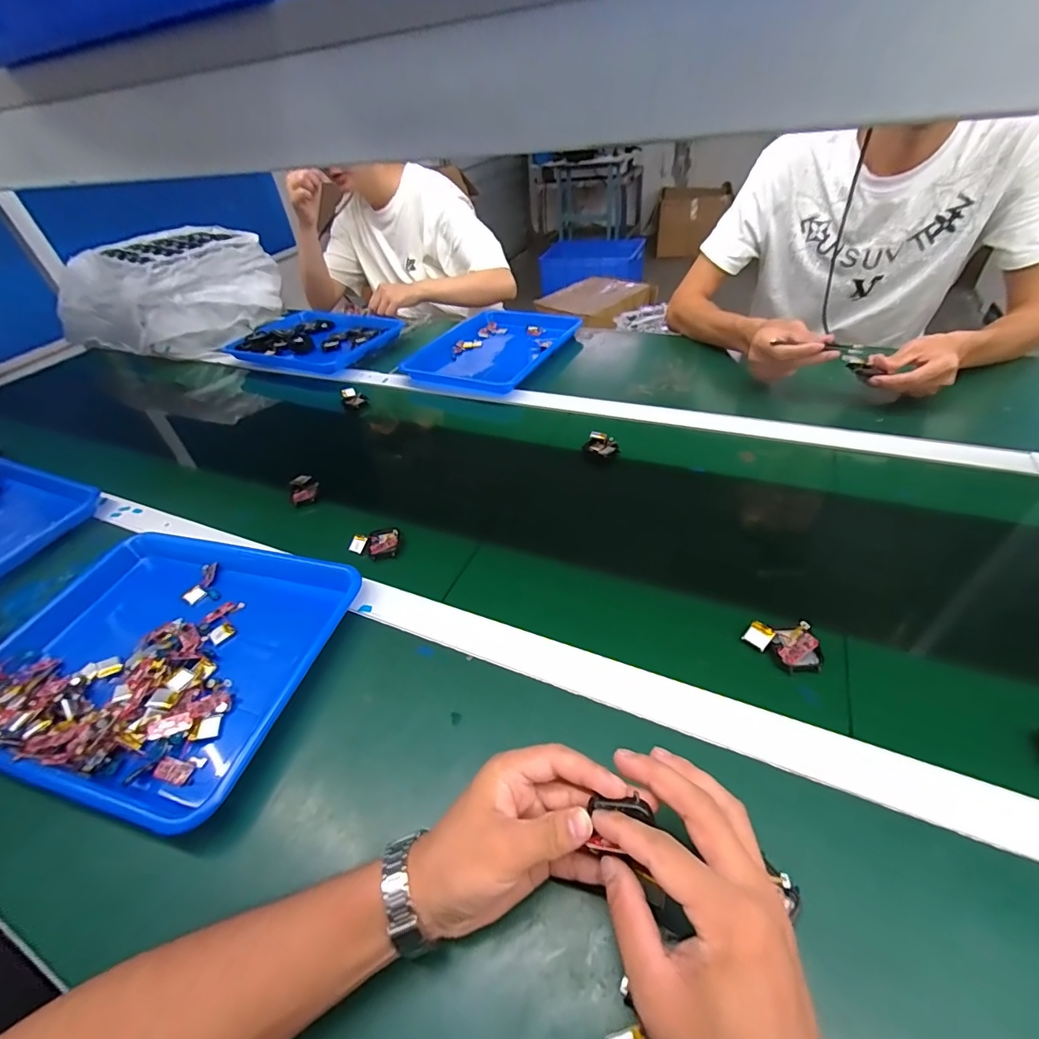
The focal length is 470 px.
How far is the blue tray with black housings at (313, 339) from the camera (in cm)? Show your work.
Edge pixels: (222, 350), (404, 323)
Physical span ≈ 40.4 cm
Span in the image = √((404 − 222)² + (350 − 323)²) = 184 px
Depth = focal length × physical span / span in the image = 470 × 40.4 / 184 = 103.2 cm
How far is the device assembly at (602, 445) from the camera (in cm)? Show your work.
Edge pixels: (581, 448), (619, 448)
Physical span ≈ 5.3 cm
Span in the image = 619 − 581 = 38 px
Depth = focal length × physical span / span in the image = 470 × 5.3 / 38 = 65.6 cm
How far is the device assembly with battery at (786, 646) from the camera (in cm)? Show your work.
Edge pixels: (741, 640), (819, 642)
Physical span ≈ 6.8 cm
Span in the image = √((819 − 741)² + (642 − 640)²) = 78 px
Depth = focal length × physical span / span in the image = 470 × 6.8 / 78 = 41.0 cm
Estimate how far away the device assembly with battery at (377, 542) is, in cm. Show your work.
Edge pixels: (348, 548), (401, 541)
Physical span ≈ 6.3 cm
Span in the image = √((401 − 348)² + (548 − 541)²) = 53 px
Depth = focal length × physical span / span in the image = 470 × 6.3 / 53 = 55.9 cm
